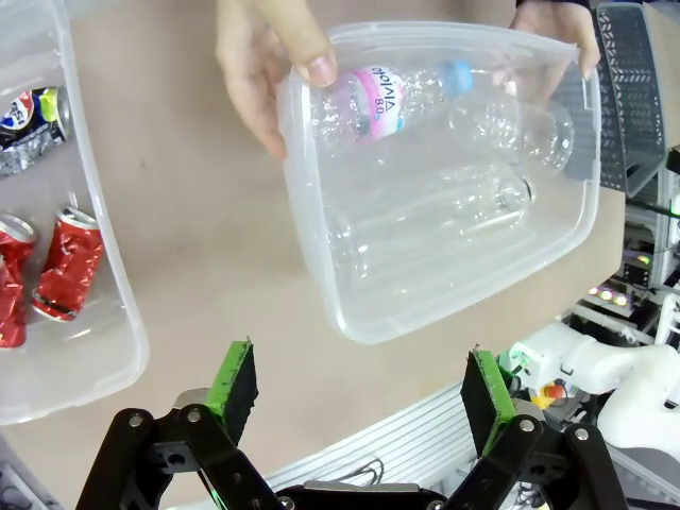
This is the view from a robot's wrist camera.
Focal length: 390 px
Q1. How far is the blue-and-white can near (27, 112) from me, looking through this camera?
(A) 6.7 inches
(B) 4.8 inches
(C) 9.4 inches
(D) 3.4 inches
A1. C

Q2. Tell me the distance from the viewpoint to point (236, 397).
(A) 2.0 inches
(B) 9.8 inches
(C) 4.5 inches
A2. C

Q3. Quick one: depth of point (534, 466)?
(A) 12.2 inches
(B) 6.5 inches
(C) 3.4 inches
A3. C

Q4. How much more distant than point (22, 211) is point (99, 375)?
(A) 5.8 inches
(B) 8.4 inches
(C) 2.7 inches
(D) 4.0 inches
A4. C

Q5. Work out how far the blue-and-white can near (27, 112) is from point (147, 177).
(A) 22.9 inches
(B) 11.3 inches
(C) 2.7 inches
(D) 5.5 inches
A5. D

